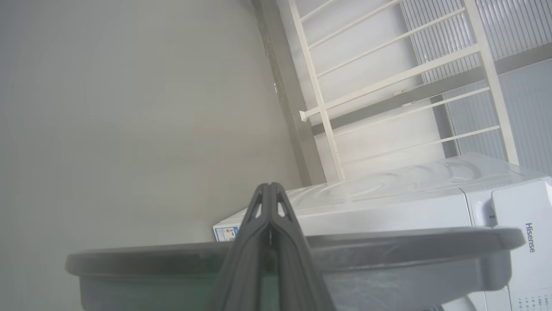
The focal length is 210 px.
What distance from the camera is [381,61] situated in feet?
3.145

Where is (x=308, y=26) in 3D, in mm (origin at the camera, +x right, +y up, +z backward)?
(171, 653, -1104)

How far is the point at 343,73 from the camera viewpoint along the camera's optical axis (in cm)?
106.2

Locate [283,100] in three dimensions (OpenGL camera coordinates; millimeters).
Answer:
(43, 273, -1162)

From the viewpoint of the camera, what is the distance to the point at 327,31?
3.464 ft

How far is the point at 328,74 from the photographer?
3.627 ft

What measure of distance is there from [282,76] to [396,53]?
552 millimetres

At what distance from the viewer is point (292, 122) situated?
1152 mm

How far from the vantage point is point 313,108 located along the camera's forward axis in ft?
4.007

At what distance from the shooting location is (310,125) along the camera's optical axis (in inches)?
48.70

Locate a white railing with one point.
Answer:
(388, 82)

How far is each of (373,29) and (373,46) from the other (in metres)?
0.073

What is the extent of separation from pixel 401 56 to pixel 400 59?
15 millimetres

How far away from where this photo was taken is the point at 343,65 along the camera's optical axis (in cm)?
105.0
